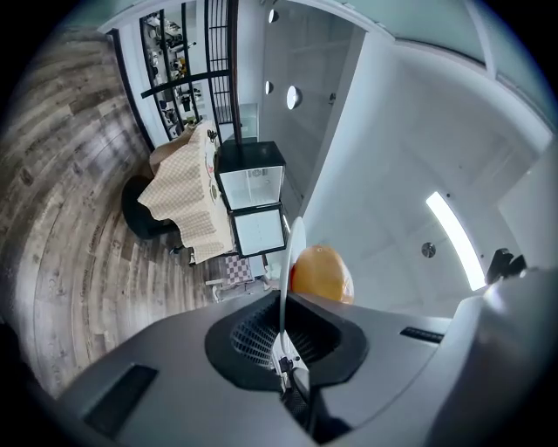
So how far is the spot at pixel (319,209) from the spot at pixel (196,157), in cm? About 299.4 centimetres apart.
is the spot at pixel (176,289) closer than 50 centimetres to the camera nope
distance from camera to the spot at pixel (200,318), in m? Roughly 0.060 metres.
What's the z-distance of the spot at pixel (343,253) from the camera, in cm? 405.7 centimetres.
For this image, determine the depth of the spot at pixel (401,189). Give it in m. Around 2.067 metres.
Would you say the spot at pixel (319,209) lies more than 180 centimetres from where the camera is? yep
